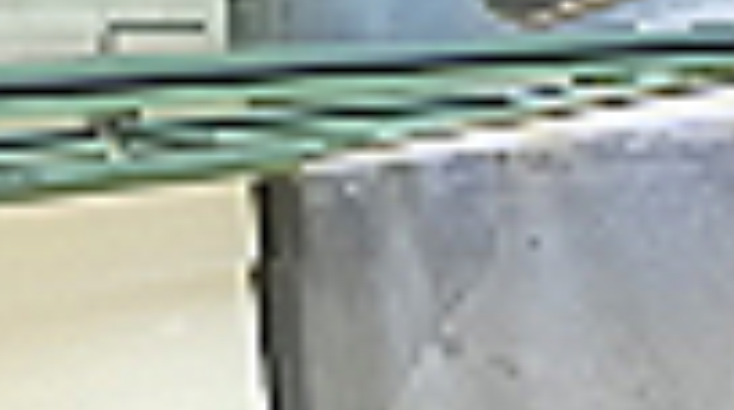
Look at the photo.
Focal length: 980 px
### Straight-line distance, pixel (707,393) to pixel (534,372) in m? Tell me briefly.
Roughly 0.7 m.

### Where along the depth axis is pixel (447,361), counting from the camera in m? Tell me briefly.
3.1 m from the camera.

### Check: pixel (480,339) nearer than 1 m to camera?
No

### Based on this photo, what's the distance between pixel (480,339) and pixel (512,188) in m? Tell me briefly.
Around 0.5 m, point to point.

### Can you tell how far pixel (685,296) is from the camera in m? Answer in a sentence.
It's 1.9 m away.

